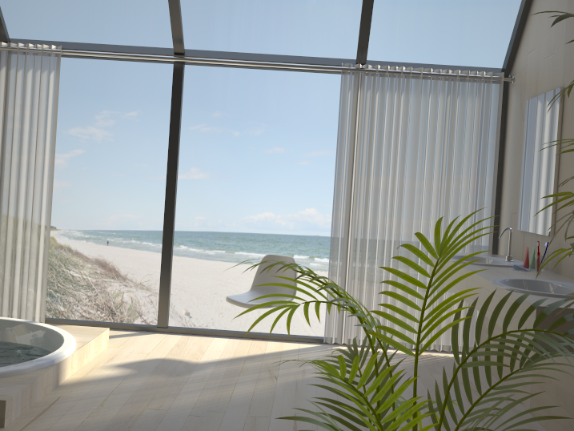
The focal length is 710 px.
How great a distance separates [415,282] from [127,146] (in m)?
14.3

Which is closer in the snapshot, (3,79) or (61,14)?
(3,79)

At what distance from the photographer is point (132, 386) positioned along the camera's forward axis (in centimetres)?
400

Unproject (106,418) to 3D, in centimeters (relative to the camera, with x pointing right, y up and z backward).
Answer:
(-87, -98, -346)

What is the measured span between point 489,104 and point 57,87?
3202 millimetres

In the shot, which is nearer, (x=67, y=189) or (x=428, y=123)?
(x=428, y=123)

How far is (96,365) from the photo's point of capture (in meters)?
4.38

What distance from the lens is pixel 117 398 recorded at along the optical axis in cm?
377

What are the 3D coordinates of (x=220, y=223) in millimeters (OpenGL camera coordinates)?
(-1463, -182, -15642)

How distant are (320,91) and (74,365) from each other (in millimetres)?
12022

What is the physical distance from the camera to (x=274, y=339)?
212 inches

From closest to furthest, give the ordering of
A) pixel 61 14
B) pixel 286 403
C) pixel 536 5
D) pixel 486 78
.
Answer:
pixel 286 403
pixel 536 5
pixel 486 78
pixel 61 14

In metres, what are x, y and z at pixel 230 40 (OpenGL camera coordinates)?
(-1.23, 3.84, -15.47)

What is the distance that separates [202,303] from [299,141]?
13.6ft

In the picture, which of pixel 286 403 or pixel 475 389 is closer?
pixel 286 403

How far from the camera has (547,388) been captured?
12.1 ft

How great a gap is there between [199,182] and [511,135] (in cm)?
1103

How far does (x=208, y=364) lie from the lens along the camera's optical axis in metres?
4.57

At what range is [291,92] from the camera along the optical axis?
51.0 feet

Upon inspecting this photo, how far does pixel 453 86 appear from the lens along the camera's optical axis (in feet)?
17.1

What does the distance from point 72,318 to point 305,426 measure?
488 inches

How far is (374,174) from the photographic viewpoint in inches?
206

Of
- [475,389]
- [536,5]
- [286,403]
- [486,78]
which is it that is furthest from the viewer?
[486,78]
